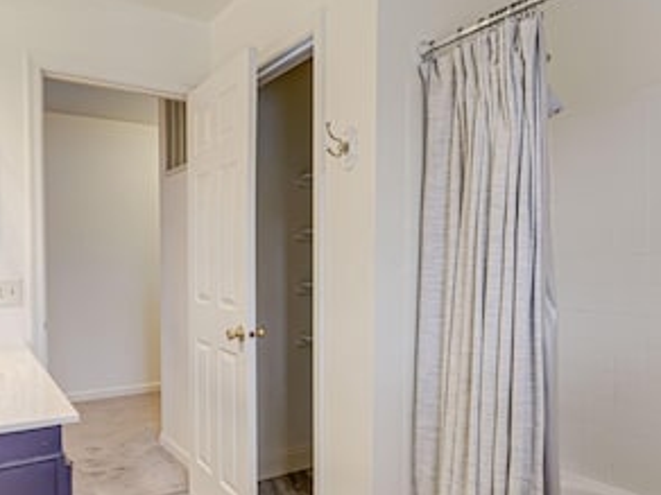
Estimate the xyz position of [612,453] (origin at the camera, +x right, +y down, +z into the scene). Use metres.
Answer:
(1.07, 0.81, 2.04)

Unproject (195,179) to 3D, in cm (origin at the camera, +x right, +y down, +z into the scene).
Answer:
(-67, -32, 246)

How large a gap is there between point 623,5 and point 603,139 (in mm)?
487

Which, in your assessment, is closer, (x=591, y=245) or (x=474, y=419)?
(x=474, y=419)

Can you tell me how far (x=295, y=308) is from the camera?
2995 millimetres

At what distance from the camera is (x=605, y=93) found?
2.15 metres

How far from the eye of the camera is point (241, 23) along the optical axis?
2.41 m

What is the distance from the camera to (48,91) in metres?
3.65

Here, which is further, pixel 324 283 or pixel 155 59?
pixel 155 59

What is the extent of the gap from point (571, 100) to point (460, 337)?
1.25m

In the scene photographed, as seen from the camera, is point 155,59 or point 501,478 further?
point 155,59

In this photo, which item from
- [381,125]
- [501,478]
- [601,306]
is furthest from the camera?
[601,306]

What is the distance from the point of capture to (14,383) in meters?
1.45

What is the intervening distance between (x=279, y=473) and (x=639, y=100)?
2496mm

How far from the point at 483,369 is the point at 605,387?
90cm

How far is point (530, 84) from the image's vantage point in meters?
1.49

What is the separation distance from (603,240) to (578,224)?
12 cm

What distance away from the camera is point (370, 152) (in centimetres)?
171

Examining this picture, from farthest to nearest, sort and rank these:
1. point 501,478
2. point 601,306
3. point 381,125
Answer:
point 601,306 > point 381,125 > point 501,478

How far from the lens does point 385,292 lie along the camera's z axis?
5.55 feet

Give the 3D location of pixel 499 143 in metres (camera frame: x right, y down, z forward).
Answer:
(0.46, -0.29, 1.53)

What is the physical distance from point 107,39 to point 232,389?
1707 millimetres

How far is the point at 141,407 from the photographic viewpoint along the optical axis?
403 cm
